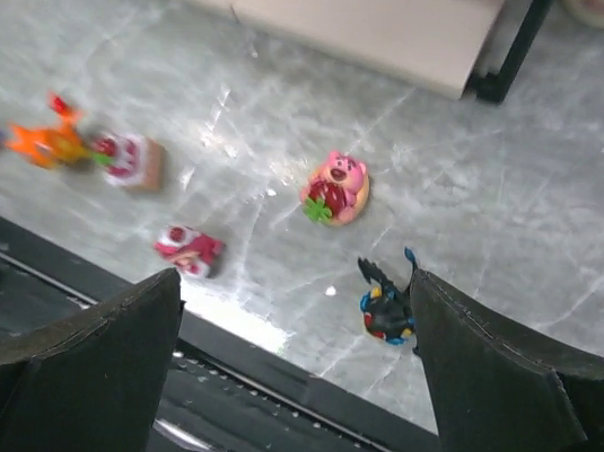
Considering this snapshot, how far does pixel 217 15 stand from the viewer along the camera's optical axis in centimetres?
44.9

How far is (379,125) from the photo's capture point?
0.406 meters

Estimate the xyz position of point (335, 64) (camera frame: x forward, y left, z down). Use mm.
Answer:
(421, -32, -154)

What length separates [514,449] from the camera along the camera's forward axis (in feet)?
0.236

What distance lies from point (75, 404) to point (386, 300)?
0.896ft

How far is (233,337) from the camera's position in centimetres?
41.1

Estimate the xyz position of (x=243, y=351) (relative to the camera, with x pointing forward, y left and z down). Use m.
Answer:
(0.407, 0.054, 0.115)

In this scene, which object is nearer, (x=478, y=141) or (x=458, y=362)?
(x=458, y=362)

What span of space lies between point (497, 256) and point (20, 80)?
52.3 cm

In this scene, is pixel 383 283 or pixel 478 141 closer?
pixel 383 283

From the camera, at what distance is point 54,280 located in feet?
1.481

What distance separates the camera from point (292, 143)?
1.376 ft

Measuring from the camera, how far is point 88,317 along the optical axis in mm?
101

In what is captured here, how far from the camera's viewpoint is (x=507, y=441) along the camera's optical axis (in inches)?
2.92

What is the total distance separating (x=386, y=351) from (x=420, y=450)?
0.086m

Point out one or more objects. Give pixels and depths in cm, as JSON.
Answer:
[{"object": "dark blue-yellow winged toy", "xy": [388, 303], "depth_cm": 33.3}]

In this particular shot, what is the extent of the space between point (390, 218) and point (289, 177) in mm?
100

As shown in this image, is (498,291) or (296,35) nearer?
(498,291)
